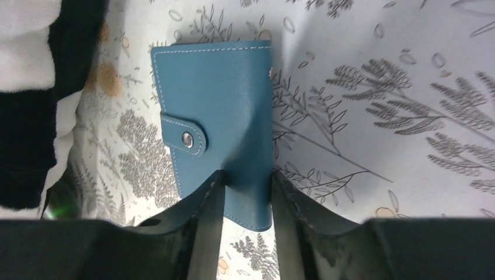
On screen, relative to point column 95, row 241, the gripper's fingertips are higher.
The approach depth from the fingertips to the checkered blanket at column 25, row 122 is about 0.033 metres.
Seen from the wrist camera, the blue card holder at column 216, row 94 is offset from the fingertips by 0.016 metres left.
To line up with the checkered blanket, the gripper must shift left.
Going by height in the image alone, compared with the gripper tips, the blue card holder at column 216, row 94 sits higher.
